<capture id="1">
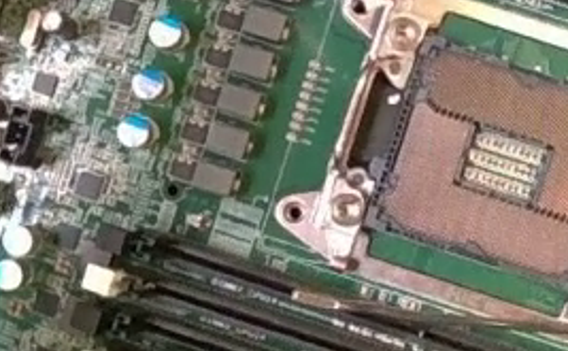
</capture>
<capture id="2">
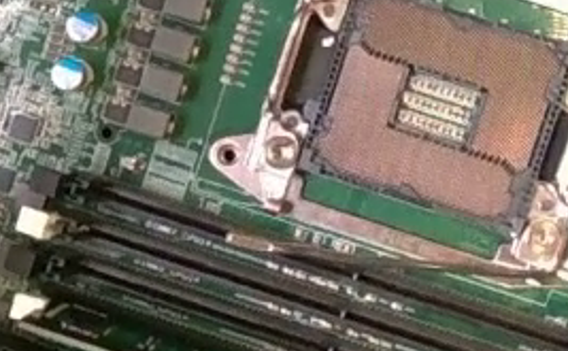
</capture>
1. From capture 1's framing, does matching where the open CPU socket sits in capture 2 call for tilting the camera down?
yes
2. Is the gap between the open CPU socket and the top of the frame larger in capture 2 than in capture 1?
no
